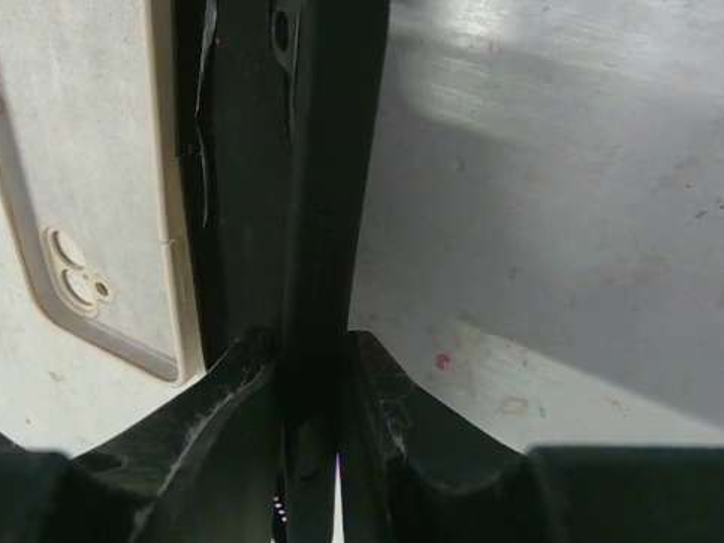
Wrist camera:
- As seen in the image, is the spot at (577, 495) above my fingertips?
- no
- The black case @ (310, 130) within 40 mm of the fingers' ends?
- no
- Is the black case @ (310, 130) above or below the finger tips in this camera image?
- above
